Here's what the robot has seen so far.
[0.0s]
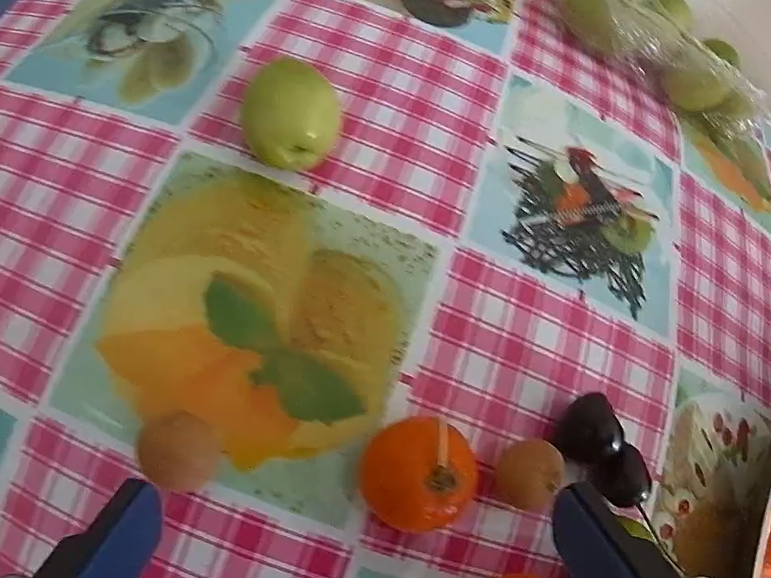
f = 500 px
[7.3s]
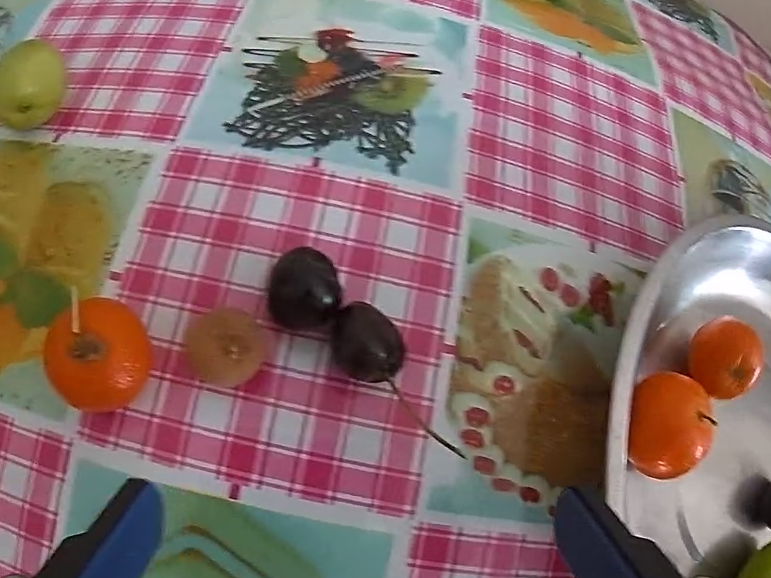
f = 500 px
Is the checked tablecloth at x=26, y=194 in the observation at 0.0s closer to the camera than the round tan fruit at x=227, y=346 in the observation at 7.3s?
no
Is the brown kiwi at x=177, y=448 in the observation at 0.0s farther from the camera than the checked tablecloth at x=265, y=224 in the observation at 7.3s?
no
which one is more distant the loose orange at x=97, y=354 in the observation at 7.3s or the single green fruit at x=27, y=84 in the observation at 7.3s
single green fruit
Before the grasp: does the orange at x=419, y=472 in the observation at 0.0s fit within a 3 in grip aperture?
yes
